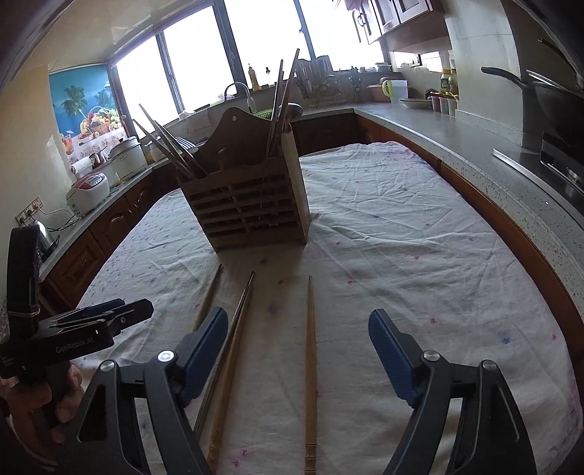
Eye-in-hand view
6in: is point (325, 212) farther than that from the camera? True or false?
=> true
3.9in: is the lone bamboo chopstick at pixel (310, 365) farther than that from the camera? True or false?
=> true
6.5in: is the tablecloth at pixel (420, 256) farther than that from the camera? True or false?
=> true
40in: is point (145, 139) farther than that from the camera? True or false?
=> true
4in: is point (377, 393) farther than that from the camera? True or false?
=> true
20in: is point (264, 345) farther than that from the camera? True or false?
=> false
